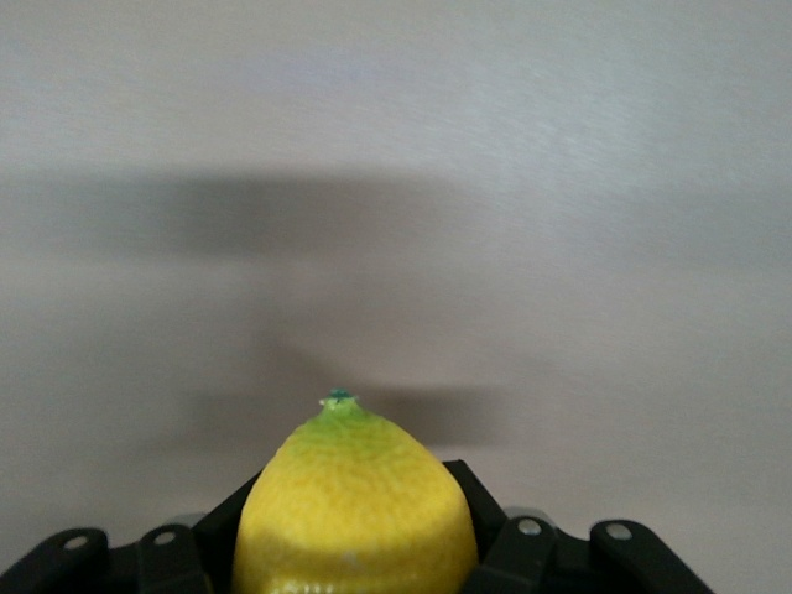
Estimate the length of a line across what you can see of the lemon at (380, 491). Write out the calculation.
Actual size ≈ 5.0 cm
Opposite edges: (251, 491), (460, 491)
Size in pixels = 460 - 251 = 209 px
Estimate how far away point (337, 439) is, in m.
0.116
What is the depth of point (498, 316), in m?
0.192
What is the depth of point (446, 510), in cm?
10.8
